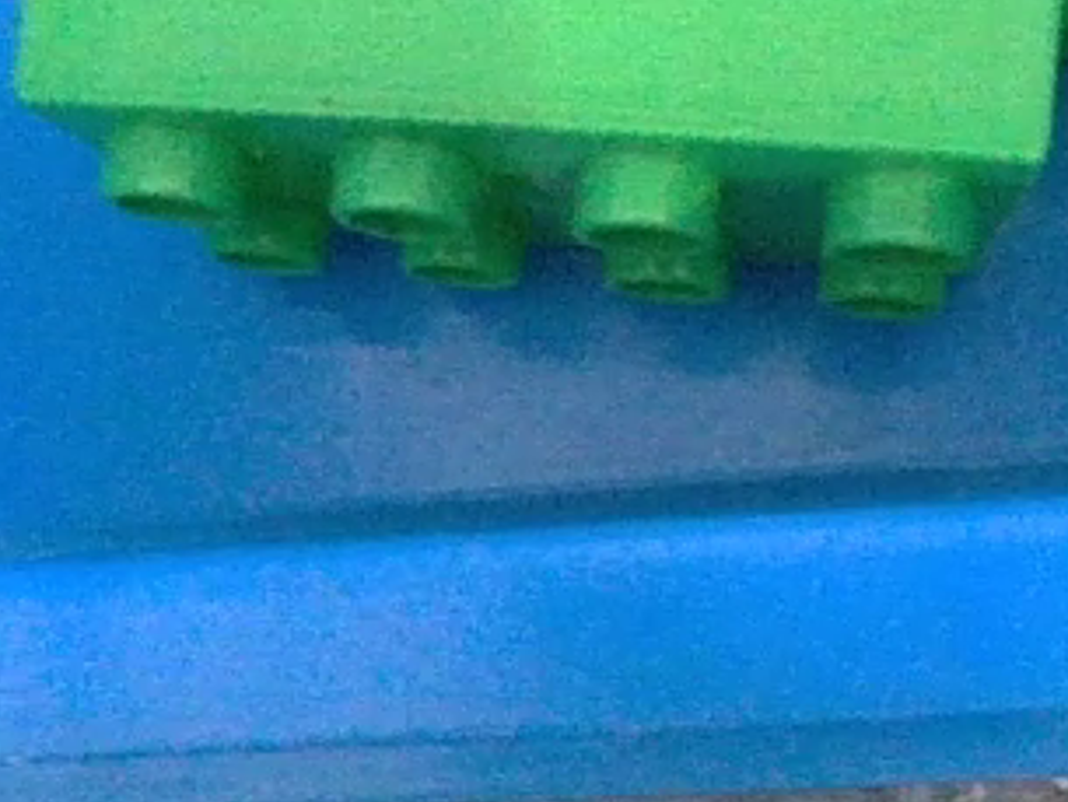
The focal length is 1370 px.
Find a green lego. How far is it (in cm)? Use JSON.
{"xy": [674, 50], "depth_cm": 8.1}
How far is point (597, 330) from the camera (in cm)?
11.2
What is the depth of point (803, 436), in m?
0.110
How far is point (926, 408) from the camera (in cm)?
10.9
